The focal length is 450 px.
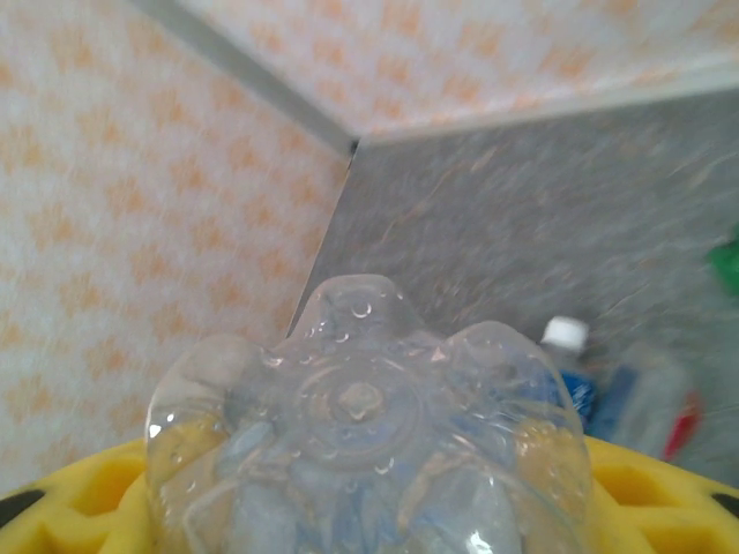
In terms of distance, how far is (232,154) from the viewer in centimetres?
70.8

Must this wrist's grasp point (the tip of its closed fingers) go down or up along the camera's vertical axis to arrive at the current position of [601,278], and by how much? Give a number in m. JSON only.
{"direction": "up", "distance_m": 0.030}

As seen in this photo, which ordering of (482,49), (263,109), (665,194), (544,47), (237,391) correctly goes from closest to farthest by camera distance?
(237,391)
(665,194)
(544,47)
(482,49)
(263,109)

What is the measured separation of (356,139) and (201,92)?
273 mm

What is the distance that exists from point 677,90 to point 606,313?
229 mm

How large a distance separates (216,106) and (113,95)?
0.140 m

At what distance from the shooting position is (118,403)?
2.085ft

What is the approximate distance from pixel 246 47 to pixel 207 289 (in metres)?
0.371

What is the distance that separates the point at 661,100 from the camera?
1.416ft

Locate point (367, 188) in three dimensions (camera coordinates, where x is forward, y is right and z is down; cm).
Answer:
(71.1, -1.0, -13.3)

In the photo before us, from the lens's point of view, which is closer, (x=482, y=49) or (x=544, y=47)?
(x=544, y=47)

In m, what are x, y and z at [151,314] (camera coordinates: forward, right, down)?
(0.654, -0.324, 0.060)

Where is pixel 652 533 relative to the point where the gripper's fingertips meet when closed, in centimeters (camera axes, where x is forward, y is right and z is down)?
(-3.6, 3.5, -0.2)

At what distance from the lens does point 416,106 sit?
0.662m

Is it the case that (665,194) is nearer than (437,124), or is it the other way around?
(665,194)

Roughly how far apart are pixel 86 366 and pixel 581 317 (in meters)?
0.616

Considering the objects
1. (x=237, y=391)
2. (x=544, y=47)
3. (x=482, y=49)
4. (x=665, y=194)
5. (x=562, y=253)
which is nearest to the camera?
(x=237, y=391)

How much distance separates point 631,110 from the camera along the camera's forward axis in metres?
0.446

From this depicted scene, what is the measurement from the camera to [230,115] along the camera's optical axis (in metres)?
0.698

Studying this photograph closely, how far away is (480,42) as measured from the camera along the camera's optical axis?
0.498 metres

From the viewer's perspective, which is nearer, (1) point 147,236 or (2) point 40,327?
(2) point 40,327

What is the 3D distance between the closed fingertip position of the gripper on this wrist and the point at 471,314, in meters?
0.409

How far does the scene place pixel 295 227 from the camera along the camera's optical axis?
79.5 cm

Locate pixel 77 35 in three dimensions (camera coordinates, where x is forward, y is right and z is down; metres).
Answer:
(0.562, -0.372, -0.299)

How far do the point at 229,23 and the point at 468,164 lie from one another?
1.291 ft

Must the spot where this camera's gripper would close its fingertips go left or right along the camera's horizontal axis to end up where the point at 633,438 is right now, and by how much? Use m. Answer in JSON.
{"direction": "right", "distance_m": 0.171}

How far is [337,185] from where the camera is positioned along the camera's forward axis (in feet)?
2.770
